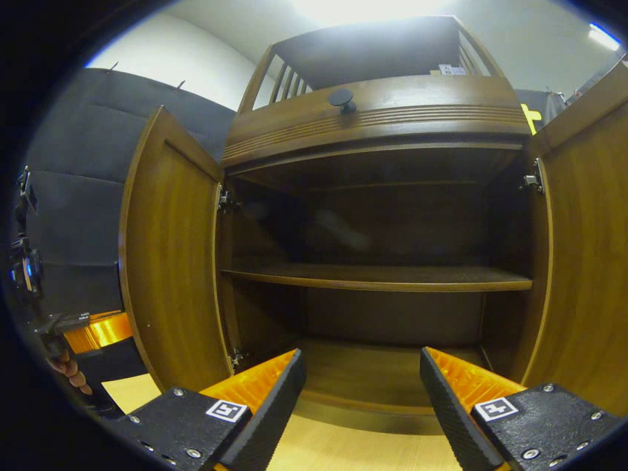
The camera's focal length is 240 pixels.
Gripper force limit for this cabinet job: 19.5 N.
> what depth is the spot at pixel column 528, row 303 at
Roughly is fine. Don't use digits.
two hundred thirty millimetres
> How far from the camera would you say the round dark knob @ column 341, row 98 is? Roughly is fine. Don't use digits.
three hundred thirty-four millimetres
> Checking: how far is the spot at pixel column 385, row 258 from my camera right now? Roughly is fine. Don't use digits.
six hundred ninety-one millimetres
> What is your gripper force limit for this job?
The gripper force limit is 19.5 N.
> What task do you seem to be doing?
Opening or reaching into a cabinet
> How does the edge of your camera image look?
The edges are dark and curved, as with a fisheye lens.
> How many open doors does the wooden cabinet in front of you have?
Two doors
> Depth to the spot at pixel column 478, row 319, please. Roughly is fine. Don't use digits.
five hundred fifty-three millimetres
